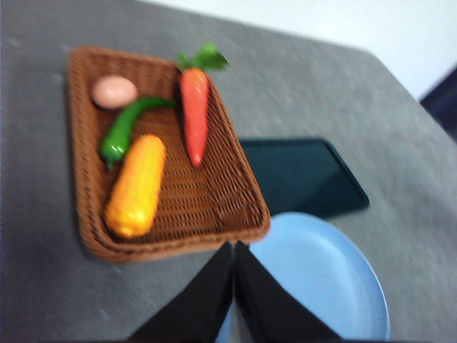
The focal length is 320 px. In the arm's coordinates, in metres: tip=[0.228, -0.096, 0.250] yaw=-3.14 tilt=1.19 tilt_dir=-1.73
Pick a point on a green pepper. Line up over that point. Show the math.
Green pepper: at (126, 128)
Going straight down, the gripper lands: below the picture
Error right in the picture ≈ -0.074 m
Error up in the picture ≈ 0.250 m
Picture right, in the arm's axes = (cos(yaw), sin(yaw)) = (cos(-3.14), sin(-3.14)) = (-1.000, -0.002)
Picture up, in the arm's axes = (-sin(yaw), cos(yaw)) = (0.002, -1.000)
Move = error right · picture right + error up · picture up = -0.074 · (-1.000, -0.002) + 0.250 · (0.002, -1.000) = (0.074, -0.250) m
New position = tip + move = (0.228, -0.096) + (0.074, -0.250) = (0.302, -0.346) m
Distance to move = √(0.074² + (-0.250)²) = 0.261 m
Lined up already (within 0.02 m)? 0.261 ≥ 0.02, so no
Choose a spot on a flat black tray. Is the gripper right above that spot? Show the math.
Flat black tray: at (300, 174)
Going straight down, the gripper lands: below the picture
Error right in the picture ≈ 0.205 m
Error up in the picture ≈ 0.318 m
Picture right, in the arm's axes = (cos(yaw), sin(yaw)) = (cos(-3.14), sin(-3.14)) = (-1.000, -0.002)
Picture up, in the arm's axes = (-sin(yaw), cos(yaw)) = (0.002, -1.000)
Move = error right · picture right + error up · picture up = 0.205 · (-1.000, -0.002) + 0.318 · (0.002, -1.000) = (-0.204, -0.318) m
New position = tip + move = (0.228, -0.096) + (-0.204, -0.318) = (0.024, -0.414) m
Distance to move = √((-0.204)² + (-0.318)²) = 0.378 m
Lined up (within 0.02 m)? 0.378 ≥ 0.02, so no
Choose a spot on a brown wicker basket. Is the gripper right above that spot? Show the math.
Brown wicker basket: at (235, 207)
Going straight down, the gripper lands: below the picture
Error right in the picture ≈ 0.076 m
Error up in the picture ≈ 0.186 m
Picture right, in the arm's axes = (cos(yaw), sin(yaw)) = (cos(-3.14), sin(-3.14)) = (-1.000, -0.002)
Picture up, in the arm's axes = (-sin(yaw), cos(yaw)) = (0.002, -1.000)
Move = error right · picture right + error up · picture up = 0.076 · (-1.000, -0.002) + 0.186 · (0.002, -1.000) = (-0.076, -0.186) m
New position = tip + move = (0.228, -0.096) + (-0.076, -0.186) = (0.152, -0.282) m
Distance to move = √((-0.076)² + (-0.186)²) = 0.201 m
Lined up (within 0.02 m)? 0.201 ≥ 0.02, so no
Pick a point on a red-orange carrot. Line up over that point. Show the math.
Red-orange carrot: at (195, 114)
Going straight down, the gripper lands: below the picture
Error right in the picture ≈ 0.004 m
Error up in the picture ≈ 0.307 m
Picture right, in the arm's axes = (cos(yaw), sin(yaw)) = (cos(-3.14), sin(-3.14)) = (-1.000, -0.002)
Picture up, in the arm's axes = (-sin(yaw), cos(yaw)) = (0.002, -1.000)
Move = error right · picture right + error up · picture up = 0.004 · (-1.000, -0.002) + 0.307 · (0.002, -1.000) = (-0.003, -0.307) m
New position = tip + move = (0.228, -0.096) + (-0.003, -0.307) = (0.225, -0.403) m
Distance to move = √((-0.003)² + (-0.307)²) = 0.307 m
Lined up already (within 0.02 m)? 0.307 ≥ 0.02, so no
